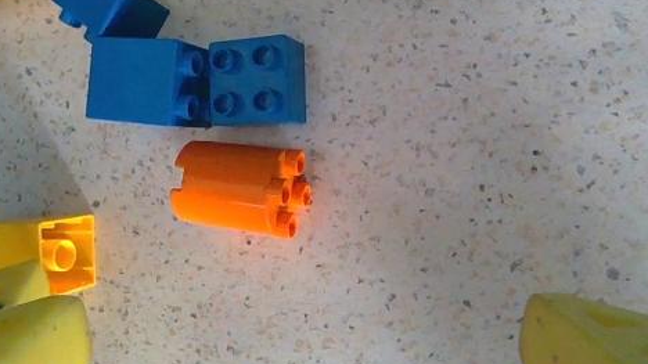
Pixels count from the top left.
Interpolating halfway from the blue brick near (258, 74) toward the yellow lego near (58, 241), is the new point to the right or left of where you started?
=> Left
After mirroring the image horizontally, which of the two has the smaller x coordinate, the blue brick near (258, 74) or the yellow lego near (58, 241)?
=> The blue brick
